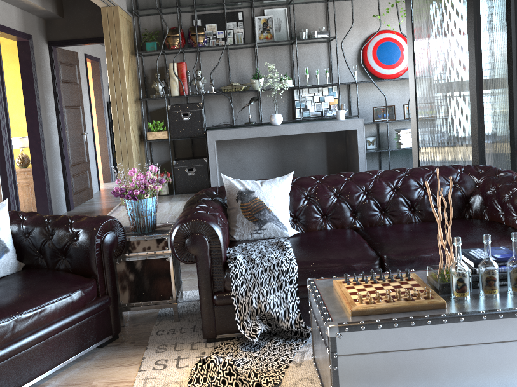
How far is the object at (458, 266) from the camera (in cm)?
257.8
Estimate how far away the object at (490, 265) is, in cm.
258.0
